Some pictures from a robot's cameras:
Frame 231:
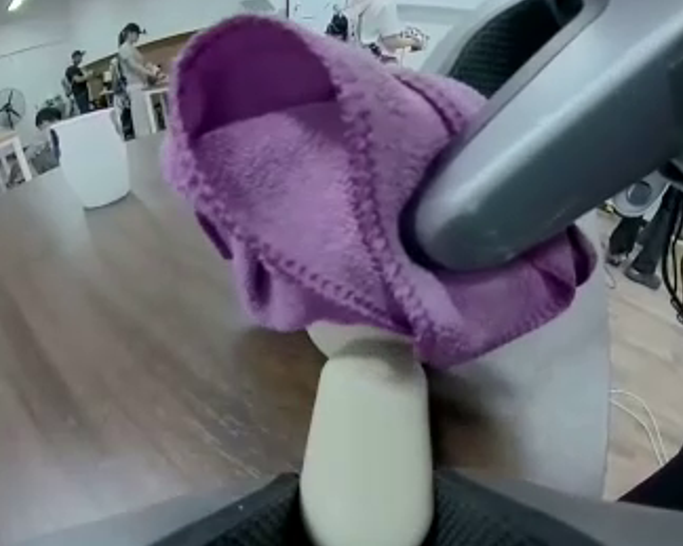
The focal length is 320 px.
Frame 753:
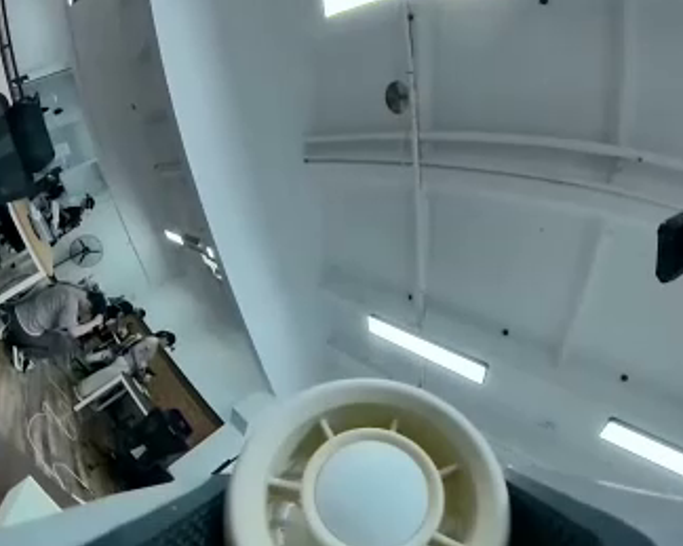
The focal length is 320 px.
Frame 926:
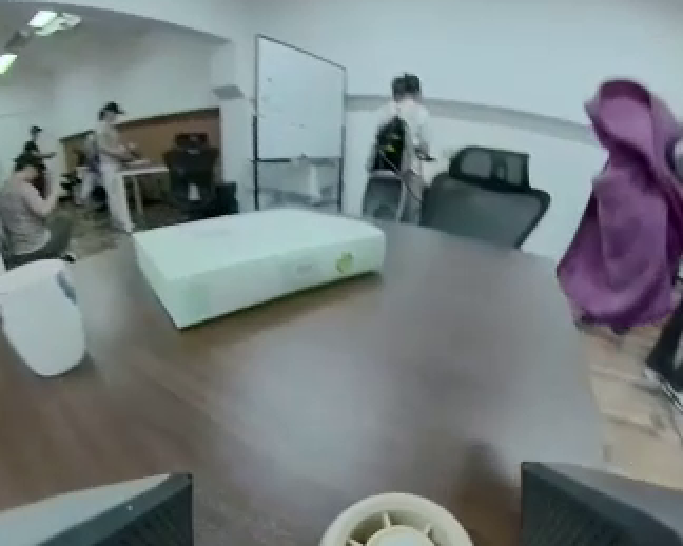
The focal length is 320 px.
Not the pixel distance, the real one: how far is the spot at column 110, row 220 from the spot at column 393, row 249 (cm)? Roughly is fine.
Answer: 466
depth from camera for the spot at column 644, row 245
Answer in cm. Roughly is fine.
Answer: 14
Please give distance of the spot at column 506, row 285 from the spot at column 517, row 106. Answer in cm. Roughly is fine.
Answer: 283
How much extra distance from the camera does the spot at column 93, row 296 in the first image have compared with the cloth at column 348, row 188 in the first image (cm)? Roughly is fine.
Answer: 10
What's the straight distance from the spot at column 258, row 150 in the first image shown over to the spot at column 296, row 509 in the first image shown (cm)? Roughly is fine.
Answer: 9
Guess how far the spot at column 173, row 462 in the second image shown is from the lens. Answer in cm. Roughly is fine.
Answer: 325
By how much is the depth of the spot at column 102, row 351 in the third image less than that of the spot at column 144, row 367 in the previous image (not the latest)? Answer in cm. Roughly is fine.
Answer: 353
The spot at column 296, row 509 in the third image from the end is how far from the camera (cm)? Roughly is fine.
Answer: 6
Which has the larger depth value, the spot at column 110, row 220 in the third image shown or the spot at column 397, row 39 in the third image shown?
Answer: spot at column 110, row 220 in the third image shown
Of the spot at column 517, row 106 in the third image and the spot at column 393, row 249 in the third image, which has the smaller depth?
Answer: spot at column 393, row 249 in the third image
